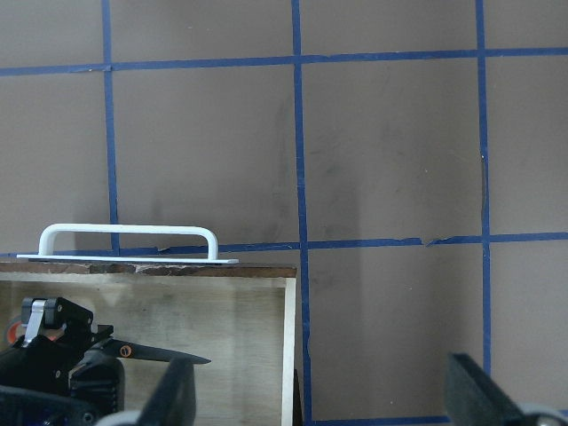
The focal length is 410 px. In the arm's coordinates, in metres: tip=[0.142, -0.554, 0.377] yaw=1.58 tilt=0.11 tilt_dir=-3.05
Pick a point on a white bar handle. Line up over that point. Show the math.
White bar handle: pixel (50, 232)
Going straight down, the gripper lands at: (299, 262)
Offset right in the image ≈ -0.237 m
Offset up in the image ≈ 0.047 m
Image right, in the arm's axes = (cos(yaw), sin(yaw)) = (cos(1.58), sin(1.58)) = (-0.009, 1.000)
Image up, in the arm's axes = (-sin(yaw), cos(yaw)) = (-1.000, -0.009)
Move = offset right * image right + offset up * image up = -0.237 * (-0.009, 1.000) + 0.047 * (-1.000, -0.009) = (-0.045, -0.237) m
New position = tip + move = (0.142, -0.554) + (-0.045, -0.237) = (0.097, -0.791) m
Length of the move = sqrt((-0.045)^2 + (-0.237)^2) = 0.241 m
Lined up to begin with (within 0.02 m)? 0.241 >= 0.02, so no
